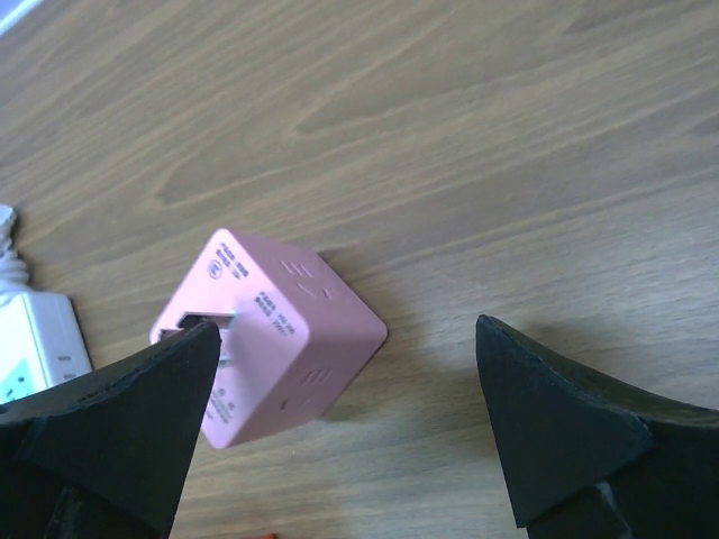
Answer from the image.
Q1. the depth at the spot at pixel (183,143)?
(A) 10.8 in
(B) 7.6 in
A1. (A)

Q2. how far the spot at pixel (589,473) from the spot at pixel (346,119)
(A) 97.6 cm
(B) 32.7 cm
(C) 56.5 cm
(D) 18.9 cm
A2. (D)

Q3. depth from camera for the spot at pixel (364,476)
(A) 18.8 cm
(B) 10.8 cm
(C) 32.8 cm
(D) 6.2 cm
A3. (A)

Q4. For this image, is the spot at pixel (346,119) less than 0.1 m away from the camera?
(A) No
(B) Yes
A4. (A)

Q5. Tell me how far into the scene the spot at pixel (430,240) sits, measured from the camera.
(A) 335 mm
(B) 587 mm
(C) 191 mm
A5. (C)

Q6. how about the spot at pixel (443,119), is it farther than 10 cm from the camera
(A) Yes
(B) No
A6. (A)

